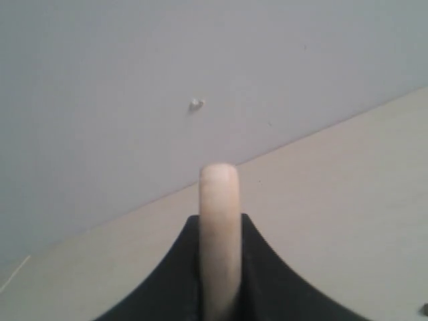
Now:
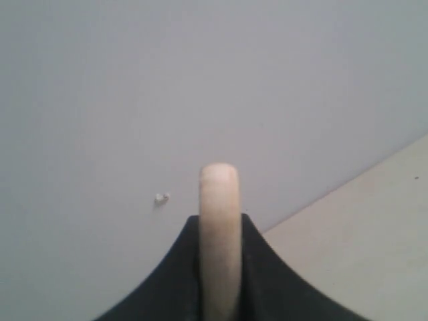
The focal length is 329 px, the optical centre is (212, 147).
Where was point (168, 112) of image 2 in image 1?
[219, 20]
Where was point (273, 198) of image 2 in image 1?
[296, 117]
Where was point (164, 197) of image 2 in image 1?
[200, 102]
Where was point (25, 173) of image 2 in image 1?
[75, 60]
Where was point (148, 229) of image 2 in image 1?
[179, 130]
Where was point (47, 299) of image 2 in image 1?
[76, 182]
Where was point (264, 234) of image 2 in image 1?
[282, 147]
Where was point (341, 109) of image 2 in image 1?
[377, 40]
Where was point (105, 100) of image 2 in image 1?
out of view
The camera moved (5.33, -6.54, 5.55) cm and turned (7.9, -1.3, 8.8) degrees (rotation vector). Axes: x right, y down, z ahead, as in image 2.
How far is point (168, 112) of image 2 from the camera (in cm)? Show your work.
In image 1: (219, 20)
Lens distortion: small
Without the rotation = (219, 20) rotated by (-7.9, 1.3, -8.8) degrees = (211, 69)
Parallax in x = 211 - 168 = 43 px
Pixels from centre = 211 - 212 = -1 px
Depth = (focal length * move right - pixels from centre * move ahead) / parallax = (329 * 5.33 - (-1) * 5.55) / 43 = (1753.57 - (-5.55)) / 43 = 1759.12 / 43 = 40.9 cm
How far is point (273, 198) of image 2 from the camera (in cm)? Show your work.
In image 1: (296, 117)
Lens distortion: small
Without the rotation = (296, 117) rotated by (-7.9, 1.3, -8.8) degrees = (301, 149)
Parallax in y = 149 - 198 = -49 px
Pixels from centre = 149 - 147 = 2 px
Depth = (focal length * move down - pixels from centre * move ahead) / parallax = (329 * (-6.54) - 2 * 5.55) / (-49) = (-2151.66 - 11.1) / (-49) = -2162.76 / (-49) = 44.1 cm
